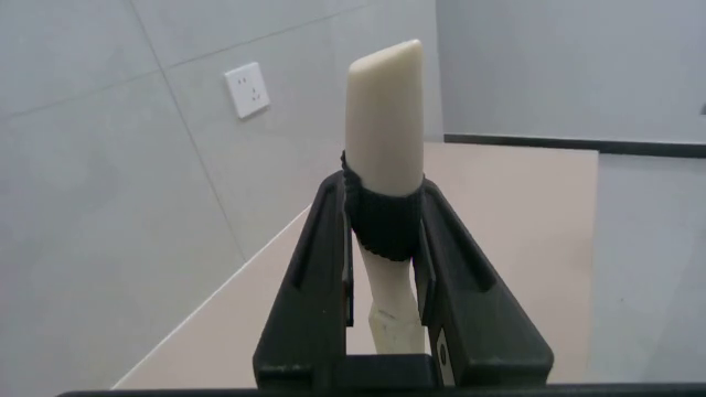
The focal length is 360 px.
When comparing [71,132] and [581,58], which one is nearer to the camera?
[71,132]

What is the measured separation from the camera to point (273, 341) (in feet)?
0.209

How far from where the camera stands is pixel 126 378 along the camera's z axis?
54.1cm

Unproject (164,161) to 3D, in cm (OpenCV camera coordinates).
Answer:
(-28.7, -6.5, 54.6)

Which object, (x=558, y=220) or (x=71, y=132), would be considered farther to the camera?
(x=558, y=220)

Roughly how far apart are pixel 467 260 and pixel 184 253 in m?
0.608

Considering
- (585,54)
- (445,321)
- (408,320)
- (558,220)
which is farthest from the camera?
(585,54)

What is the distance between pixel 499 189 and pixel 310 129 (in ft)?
1.519

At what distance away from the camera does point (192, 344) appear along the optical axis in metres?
0.595

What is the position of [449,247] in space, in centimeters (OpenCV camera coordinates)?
(2.2, 1.0, 8.3)

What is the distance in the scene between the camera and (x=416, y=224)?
0.304 ft

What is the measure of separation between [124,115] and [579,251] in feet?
2.476

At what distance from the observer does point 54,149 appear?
0.424 metres

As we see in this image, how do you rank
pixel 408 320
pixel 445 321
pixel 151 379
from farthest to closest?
pixel 151 379, pixel 408 320, pixel 445 321

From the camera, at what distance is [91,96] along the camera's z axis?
0.449 m

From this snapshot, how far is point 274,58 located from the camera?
0.707 meters

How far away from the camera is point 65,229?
0.446 m

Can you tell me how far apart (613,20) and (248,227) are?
183.8 cm

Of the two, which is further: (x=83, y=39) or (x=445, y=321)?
(x=83, y=39)

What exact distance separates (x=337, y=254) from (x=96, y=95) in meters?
0.515

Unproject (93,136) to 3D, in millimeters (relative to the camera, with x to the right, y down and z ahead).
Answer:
(-335, -88, 457)

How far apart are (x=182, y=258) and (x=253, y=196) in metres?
0.180

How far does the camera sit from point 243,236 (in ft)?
2.317
